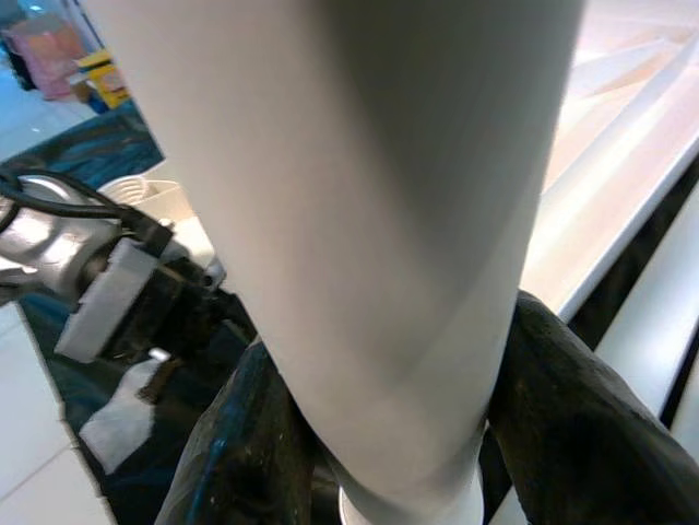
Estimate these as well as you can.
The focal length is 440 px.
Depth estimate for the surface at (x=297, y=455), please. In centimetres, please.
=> 6.1
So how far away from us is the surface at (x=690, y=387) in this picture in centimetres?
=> 17.0
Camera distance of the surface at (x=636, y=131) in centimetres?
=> 29.0
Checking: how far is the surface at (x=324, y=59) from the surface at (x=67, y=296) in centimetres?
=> 23.0
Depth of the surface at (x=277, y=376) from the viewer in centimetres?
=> 6.3
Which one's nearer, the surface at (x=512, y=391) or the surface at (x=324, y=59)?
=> surface at (x=324, y=59)
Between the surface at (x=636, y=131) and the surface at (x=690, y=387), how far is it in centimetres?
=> 18.8
